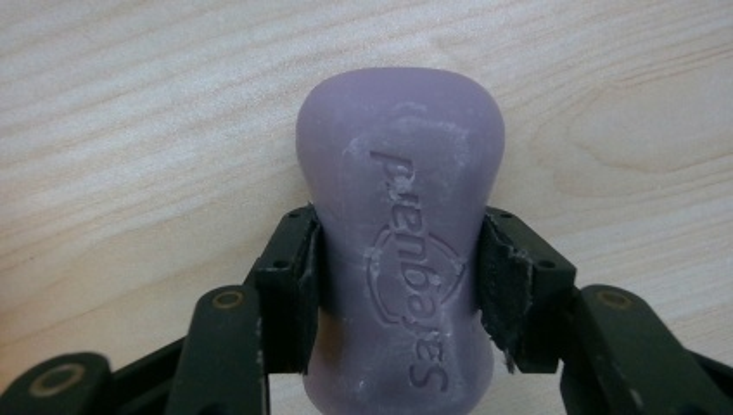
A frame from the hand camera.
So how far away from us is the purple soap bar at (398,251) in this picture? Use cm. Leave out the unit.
7.9
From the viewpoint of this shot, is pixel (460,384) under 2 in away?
no
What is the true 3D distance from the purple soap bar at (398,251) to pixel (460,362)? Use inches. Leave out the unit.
1.1
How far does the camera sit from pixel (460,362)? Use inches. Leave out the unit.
3.2
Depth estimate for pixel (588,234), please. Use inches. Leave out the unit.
4.9
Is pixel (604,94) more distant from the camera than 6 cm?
yes
